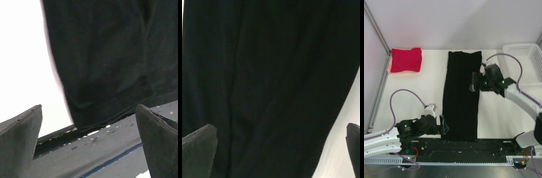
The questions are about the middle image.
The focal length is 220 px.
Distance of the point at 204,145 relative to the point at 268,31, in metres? 0.18
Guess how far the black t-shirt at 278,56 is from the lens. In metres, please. 0.27
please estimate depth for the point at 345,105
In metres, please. 0.25
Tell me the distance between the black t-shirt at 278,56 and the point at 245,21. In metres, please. 0.06
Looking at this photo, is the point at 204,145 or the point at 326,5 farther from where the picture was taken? point at 326,5
